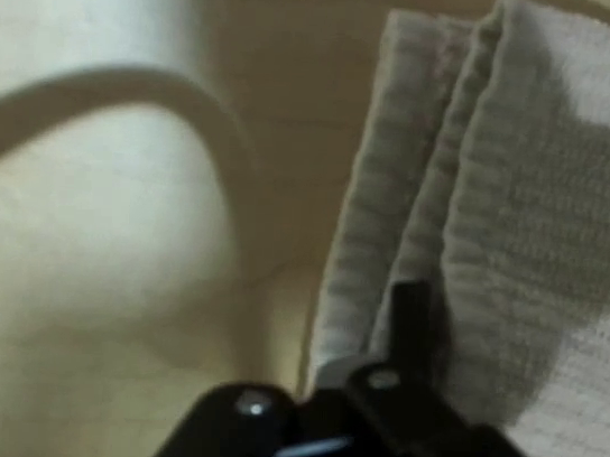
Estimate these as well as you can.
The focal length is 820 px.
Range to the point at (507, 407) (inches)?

approx. 6.6 inches

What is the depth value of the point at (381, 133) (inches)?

approx. 6.8 inches

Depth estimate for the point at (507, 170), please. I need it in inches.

approx. 6.8 inches

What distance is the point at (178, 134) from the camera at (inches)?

approx. 6.9 inches

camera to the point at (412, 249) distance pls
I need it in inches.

approx. 6.7 inches

